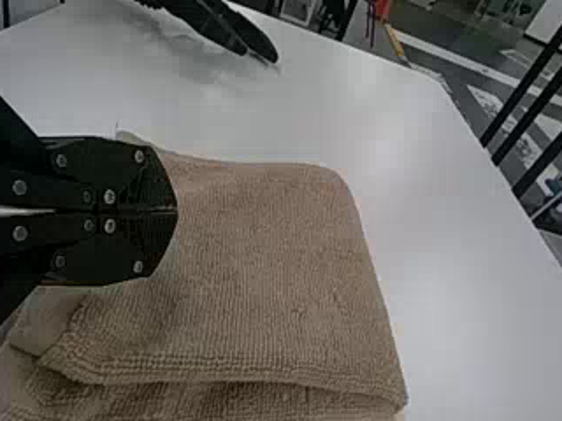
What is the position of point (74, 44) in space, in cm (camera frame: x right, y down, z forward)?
(-21.3, -17.2, 40.5)

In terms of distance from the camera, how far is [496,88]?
4.54 m

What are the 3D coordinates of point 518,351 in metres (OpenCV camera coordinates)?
(0.176, 0.105, 0.270)

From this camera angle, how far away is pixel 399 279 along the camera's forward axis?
29.0 cm

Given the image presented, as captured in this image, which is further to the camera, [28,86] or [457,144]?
[457,144]

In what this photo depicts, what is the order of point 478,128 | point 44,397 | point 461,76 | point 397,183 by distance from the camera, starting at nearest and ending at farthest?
1. point 44,397
2. point 397,183
3. point 478,128
4. point 461,76

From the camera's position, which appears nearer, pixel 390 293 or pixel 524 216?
pixel 390 293

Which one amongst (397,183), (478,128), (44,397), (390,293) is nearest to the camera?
(44,397)

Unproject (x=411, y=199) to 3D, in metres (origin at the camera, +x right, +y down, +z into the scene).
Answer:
(0.134, -0.012, 0.383)

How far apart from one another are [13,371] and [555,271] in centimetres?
43.6

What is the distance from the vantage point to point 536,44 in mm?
6570

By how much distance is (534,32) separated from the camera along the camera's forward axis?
21.453 feet

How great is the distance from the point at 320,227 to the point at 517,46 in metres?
8.17

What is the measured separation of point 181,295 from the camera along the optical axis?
203 millimetres

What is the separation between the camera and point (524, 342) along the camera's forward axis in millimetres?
279

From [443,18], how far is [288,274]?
871.3 centimetres

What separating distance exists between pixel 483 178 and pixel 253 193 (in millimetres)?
344

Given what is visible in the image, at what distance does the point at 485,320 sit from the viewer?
28.5cm

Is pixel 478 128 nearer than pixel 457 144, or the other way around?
pixel 457 144

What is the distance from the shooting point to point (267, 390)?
18.6cm

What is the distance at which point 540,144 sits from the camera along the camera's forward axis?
322.9 centimetres

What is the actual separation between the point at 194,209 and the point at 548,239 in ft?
7.29

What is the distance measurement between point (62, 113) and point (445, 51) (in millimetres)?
5825
